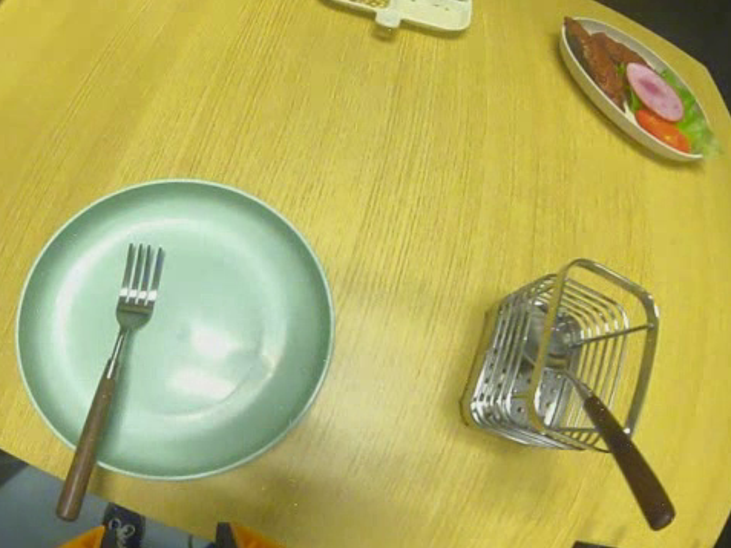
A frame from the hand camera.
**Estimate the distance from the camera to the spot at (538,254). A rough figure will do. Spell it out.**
thirty-nine centimetres

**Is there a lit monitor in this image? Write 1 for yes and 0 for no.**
0

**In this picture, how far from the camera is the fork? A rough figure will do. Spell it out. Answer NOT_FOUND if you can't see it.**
twenty-eight centimetres

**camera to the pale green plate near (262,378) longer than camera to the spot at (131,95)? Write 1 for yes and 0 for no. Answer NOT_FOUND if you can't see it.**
0

